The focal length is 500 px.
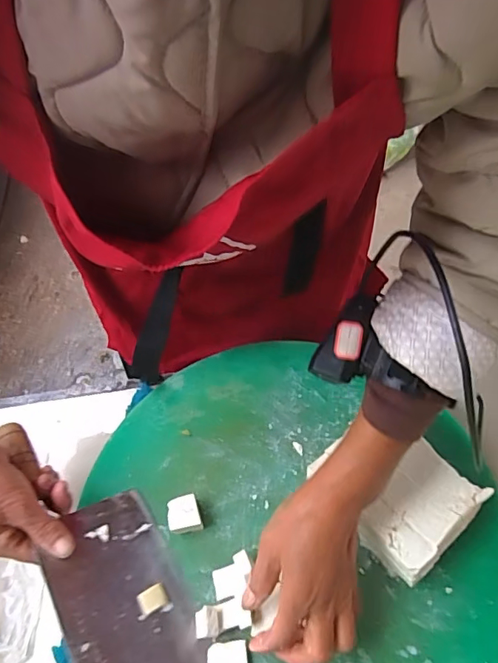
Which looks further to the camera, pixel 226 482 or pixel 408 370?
pixel 226 482

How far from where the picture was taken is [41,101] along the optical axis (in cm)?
22.4

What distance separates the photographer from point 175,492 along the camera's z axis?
503 mm

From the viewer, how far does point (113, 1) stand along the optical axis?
16.3cm

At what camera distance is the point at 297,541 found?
36.9cm

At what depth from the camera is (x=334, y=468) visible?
0.370m

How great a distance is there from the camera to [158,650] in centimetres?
41.5

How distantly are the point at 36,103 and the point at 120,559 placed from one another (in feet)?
1.274

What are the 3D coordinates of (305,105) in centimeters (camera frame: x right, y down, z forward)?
(2.7, -10.6, 23.5)

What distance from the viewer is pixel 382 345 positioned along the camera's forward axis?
1.165 ft

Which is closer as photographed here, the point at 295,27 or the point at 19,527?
the point at 295,27

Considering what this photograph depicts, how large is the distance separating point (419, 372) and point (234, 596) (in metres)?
0.259

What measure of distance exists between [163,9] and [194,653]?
0.460 m

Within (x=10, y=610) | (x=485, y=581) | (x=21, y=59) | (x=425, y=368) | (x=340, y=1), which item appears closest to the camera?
(x=340, y=1)

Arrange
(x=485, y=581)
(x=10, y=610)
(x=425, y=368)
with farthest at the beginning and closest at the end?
(x=10, y=610), (x=485, y=581), (x=425, y=368)

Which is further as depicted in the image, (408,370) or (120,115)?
(408,370)

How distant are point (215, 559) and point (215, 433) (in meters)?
0.126

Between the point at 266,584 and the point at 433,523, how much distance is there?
14.8cm

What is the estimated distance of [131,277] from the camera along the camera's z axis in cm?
60.2

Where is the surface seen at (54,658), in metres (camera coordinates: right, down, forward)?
(-0.179, 0.301, 0.457)

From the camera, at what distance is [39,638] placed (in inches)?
18.32

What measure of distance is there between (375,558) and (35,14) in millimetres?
468

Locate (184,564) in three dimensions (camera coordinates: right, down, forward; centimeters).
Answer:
(-6.0, 21.8, 46.3)
